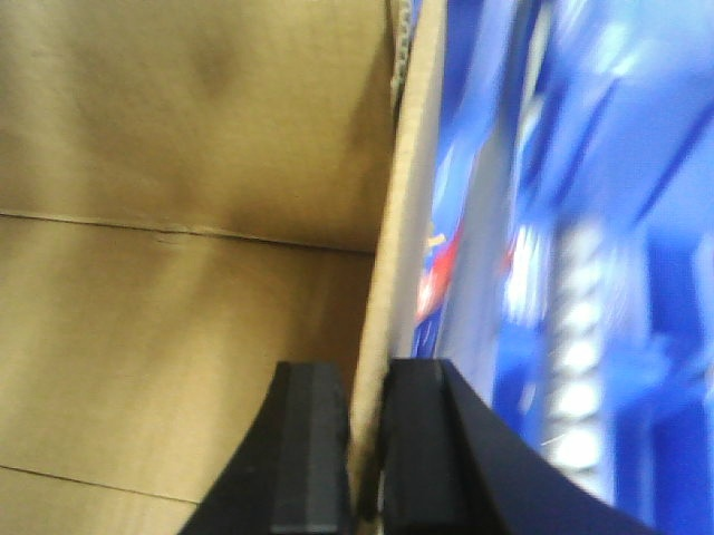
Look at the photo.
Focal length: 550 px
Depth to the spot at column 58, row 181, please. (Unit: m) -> About 0.318 metres from the camera.
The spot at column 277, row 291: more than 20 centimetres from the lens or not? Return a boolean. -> True
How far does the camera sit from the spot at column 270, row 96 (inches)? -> I'd say 8.9 inches.
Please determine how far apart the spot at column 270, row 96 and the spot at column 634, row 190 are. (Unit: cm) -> That's roughly 32.4 centimetres.
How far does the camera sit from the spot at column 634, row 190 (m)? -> Estimated at 0.431 metres.
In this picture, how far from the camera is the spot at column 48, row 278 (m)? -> It's about 0.337 metres away.
